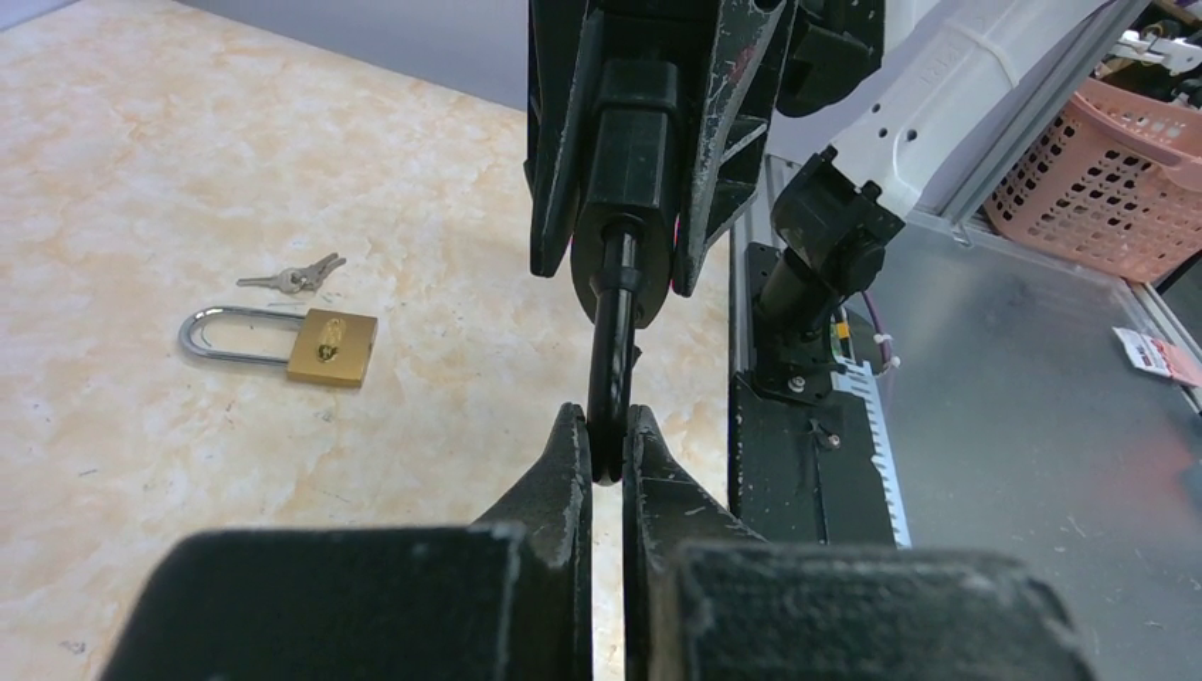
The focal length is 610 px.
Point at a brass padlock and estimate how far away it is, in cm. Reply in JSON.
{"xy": [336, 336], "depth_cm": 40.6}
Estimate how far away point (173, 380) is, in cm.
36.8
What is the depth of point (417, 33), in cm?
71.1
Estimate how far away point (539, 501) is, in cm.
8.7
